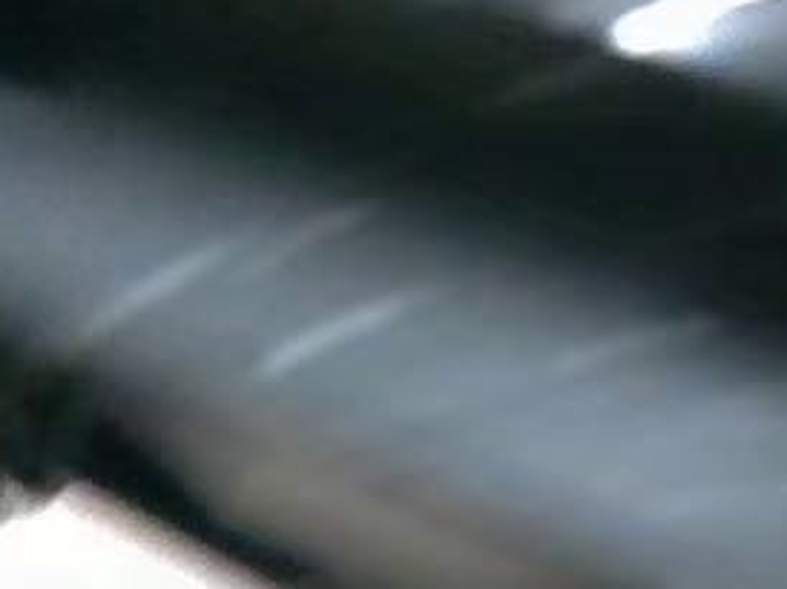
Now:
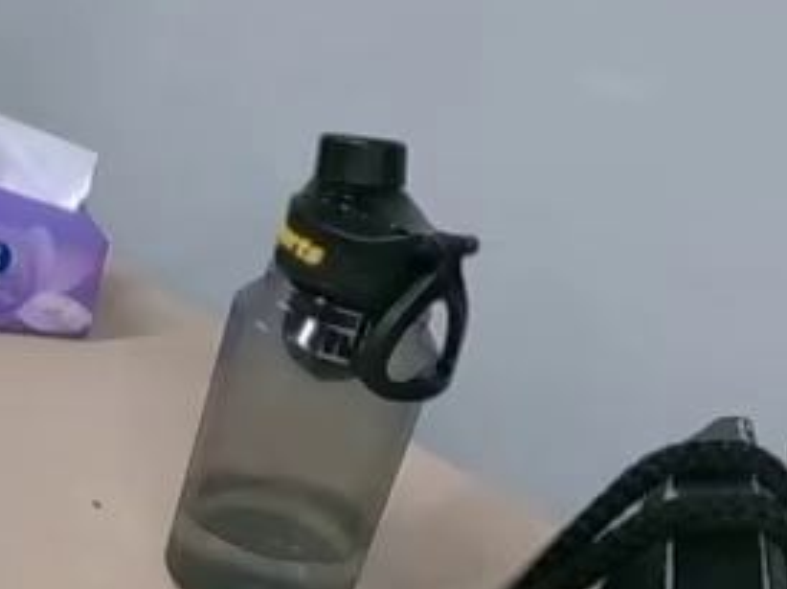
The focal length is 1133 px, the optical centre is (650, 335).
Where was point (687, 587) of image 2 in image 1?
on the gripper
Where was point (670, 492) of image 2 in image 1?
on the gripper
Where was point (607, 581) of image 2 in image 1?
on the gripper
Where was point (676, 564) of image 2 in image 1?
on the gripper
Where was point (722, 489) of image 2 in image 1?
on the gripper
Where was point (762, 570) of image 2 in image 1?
on the gripper
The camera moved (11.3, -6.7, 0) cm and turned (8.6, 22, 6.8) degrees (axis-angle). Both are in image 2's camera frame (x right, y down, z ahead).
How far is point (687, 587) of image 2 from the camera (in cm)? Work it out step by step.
Same point in image 1: it moves with the camera, so can't triangulate
Depth by eye ≈ 7.1 cm
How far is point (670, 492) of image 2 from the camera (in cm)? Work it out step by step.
Same point in image 1: it moves with the camera, so can't triangulate
Depth by eye ≈ 8.1 cm
